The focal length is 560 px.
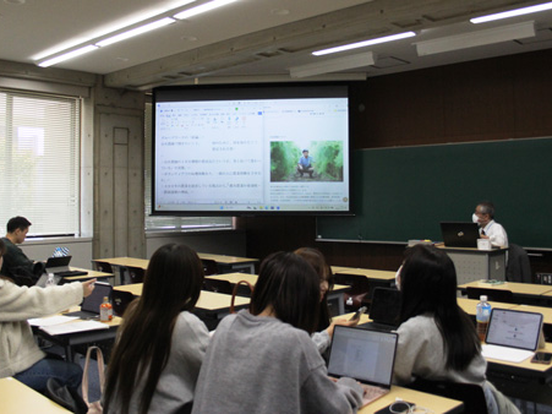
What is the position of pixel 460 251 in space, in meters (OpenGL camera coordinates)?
(1.93, -0.47, -5.83)

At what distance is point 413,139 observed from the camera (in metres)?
8.12

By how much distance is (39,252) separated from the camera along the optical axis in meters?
7.73

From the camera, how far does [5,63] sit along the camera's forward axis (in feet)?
24.8

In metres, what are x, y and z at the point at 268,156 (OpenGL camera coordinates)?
(-0.10, 0.72, -7.97)

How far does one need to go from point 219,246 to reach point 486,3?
6.18 meters

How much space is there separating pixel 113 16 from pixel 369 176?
4.24 m

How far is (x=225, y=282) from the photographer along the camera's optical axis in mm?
5299

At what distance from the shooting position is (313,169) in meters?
7.87

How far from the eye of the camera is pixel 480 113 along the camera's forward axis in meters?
7.50

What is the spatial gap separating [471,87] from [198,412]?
6.95 metres

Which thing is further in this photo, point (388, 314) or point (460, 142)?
point (460, 142)

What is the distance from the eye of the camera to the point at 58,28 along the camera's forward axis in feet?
20.5

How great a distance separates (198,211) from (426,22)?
4256 millimetres

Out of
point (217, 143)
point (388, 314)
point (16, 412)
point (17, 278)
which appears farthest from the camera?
point (217, 143)

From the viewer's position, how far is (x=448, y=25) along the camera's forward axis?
5811 millimetres

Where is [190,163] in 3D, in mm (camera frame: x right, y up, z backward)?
(-1248, 633, -8172)

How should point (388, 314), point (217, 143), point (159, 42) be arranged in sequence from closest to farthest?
point (388, 314)
point (159, 42)
point (217, 143)

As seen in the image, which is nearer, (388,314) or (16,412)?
(16,412)

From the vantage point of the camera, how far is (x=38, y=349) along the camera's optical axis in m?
3.13

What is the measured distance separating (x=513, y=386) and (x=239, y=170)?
557cm

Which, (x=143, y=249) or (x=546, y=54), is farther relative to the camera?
(x=143, y=249)

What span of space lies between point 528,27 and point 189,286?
5343 millimetres
